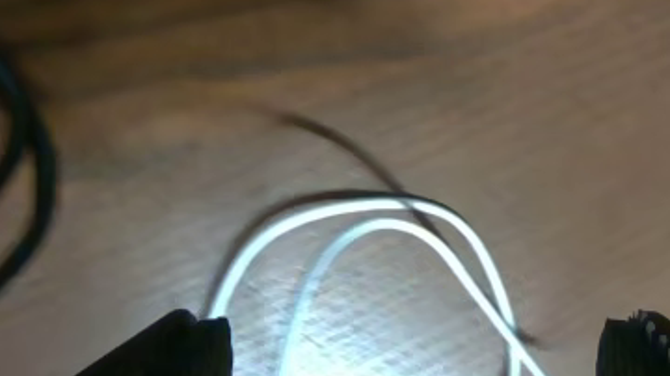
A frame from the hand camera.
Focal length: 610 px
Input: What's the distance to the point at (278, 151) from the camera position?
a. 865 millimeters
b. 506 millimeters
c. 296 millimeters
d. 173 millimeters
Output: d
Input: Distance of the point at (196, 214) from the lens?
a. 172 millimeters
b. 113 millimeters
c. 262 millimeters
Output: a
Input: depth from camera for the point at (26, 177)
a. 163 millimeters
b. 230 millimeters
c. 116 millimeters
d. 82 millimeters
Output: a
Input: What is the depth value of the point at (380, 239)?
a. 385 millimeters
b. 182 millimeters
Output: b
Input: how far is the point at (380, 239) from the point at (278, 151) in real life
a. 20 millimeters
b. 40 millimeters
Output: b
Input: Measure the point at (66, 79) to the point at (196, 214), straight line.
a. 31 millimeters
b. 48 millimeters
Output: b
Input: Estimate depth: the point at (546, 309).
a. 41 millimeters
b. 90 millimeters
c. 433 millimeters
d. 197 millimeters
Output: d
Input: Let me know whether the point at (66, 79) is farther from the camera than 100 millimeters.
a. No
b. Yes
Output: b
